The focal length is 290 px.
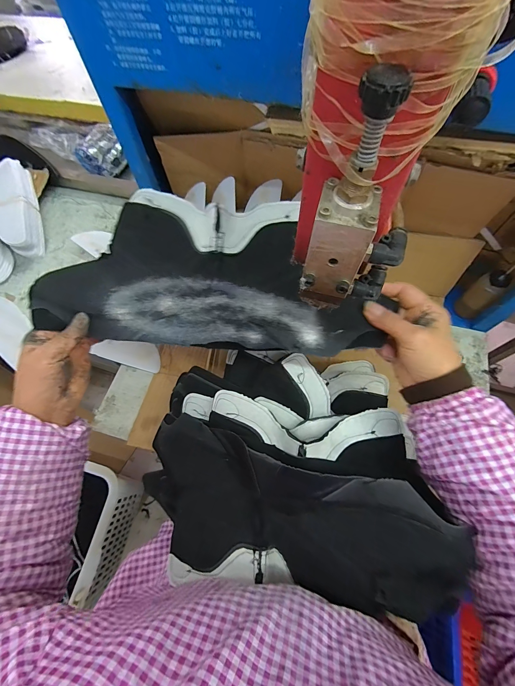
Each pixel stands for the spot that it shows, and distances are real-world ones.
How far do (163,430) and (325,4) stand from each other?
0.45m

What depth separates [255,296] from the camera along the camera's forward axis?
0.34 m

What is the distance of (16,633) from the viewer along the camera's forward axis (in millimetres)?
207

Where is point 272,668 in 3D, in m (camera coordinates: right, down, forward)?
(0.010, 0.231, 0.203)

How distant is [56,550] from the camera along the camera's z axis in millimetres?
303

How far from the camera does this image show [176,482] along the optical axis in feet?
1.29

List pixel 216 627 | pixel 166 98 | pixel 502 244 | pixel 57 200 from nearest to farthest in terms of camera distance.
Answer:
pixel 216 627 < pixel 166 98 < pixel 502 244 < pixel 57 200

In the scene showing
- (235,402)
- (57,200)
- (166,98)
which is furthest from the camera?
(57,200)

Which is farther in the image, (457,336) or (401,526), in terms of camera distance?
(457,336)

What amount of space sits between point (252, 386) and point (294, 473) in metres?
0.13

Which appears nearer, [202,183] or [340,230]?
[340,230]

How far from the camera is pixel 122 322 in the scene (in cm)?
32.3

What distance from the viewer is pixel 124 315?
32.3cm

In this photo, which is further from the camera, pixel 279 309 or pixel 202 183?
pixel 202 183

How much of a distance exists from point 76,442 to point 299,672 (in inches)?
11.21

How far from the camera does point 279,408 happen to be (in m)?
0.38

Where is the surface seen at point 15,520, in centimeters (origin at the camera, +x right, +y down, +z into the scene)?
(-23.0, 16.8, 27.2)

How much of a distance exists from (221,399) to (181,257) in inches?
7.30

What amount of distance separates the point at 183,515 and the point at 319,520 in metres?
0.18

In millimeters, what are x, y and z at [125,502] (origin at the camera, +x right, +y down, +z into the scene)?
(-293, 356, 638)

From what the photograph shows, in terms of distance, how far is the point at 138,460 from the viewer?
2.648 feet

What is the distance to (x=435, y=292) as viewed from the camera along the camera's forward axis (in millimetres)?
558

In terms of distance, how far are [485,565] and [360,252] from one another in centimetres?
30.0
